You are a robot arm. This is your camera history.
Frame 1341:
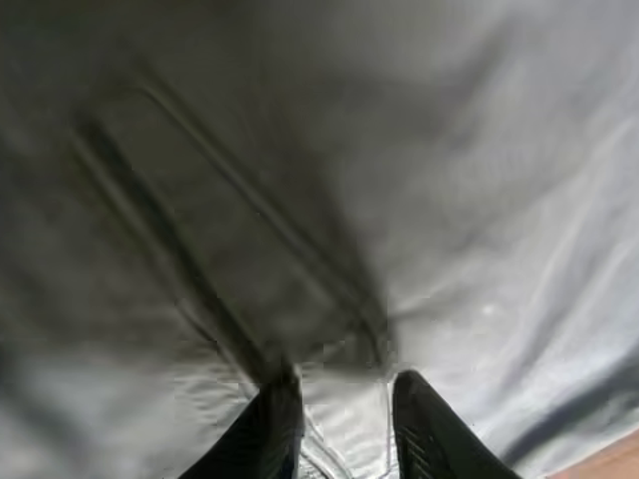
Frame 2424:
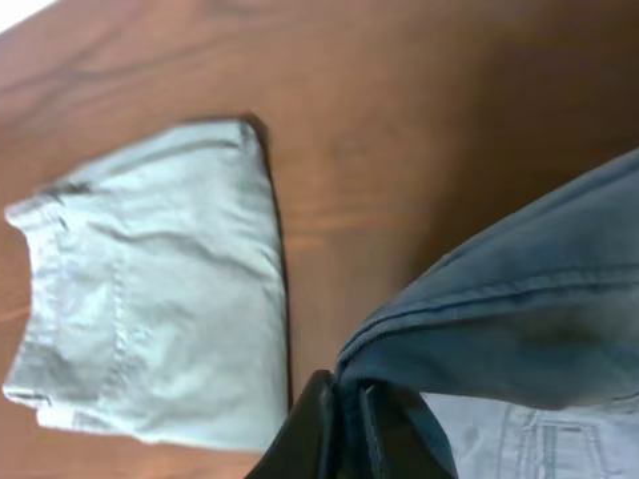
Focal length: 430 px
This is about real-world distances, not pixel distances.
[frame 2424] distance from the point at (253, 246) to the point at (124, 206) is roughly 14.1 cm
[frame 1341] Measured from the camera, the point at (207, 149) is 8.3 cm away.
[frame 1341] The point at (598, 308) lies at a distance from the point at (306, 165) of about 11.9 cm.
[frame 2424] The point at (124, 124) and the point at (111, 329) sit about 20.9 cm from each other.
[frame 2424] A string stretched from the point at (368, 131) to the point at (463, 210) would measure 10.2 cm.
